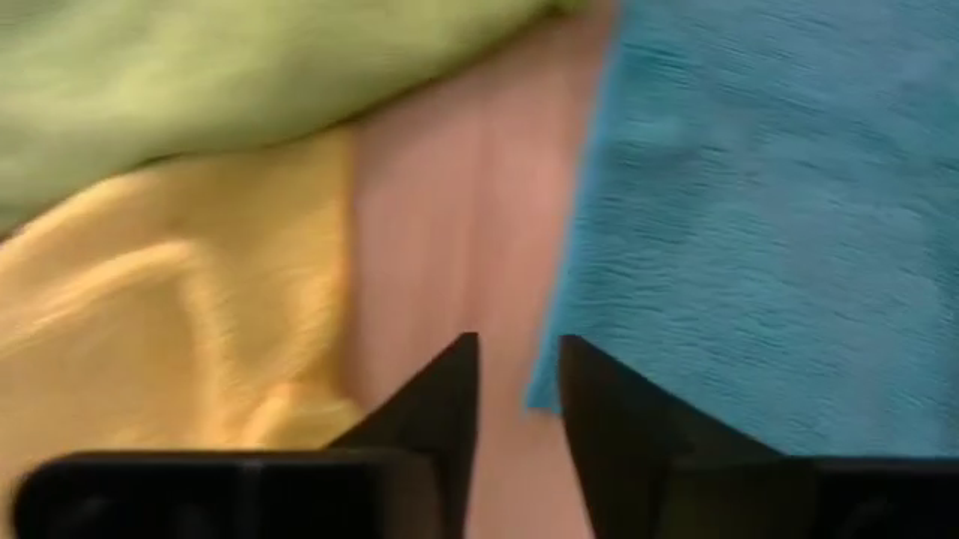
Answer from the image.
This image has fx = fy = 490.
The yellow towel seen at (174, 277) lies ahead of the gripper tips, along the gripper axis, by 0.04 m.
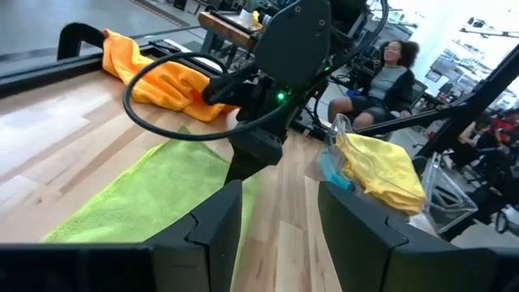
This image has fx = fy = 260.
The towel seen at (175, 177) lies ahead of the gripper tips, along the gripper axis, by 0.20 m.
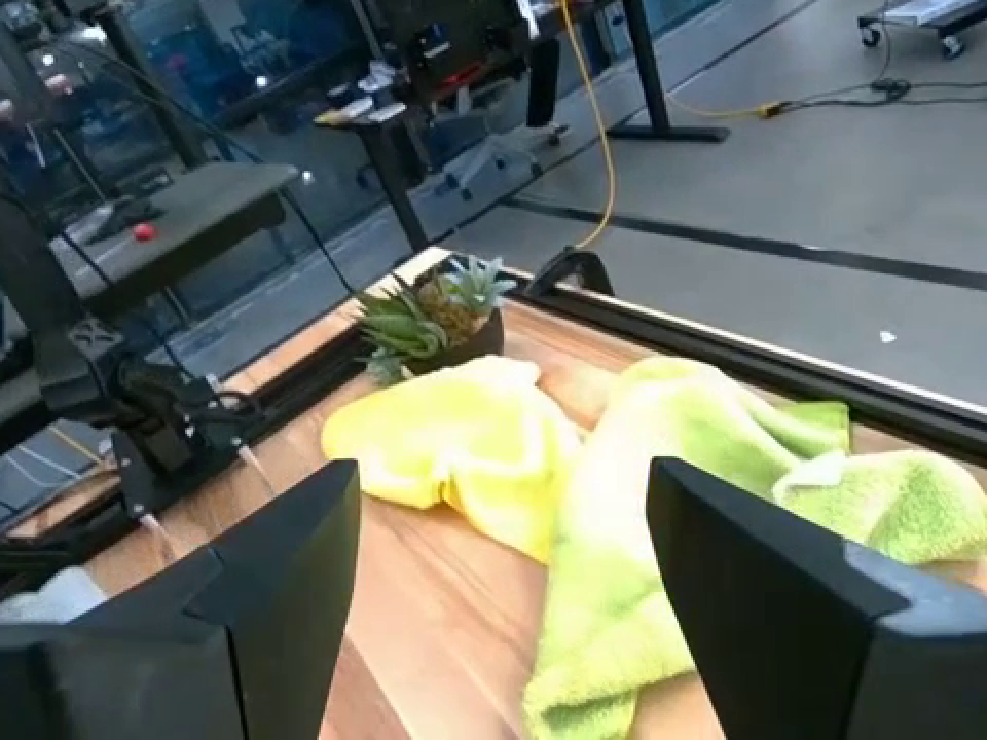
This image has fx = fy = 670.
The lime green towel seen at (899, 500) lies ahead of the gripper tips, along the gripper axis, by 0.18 m.
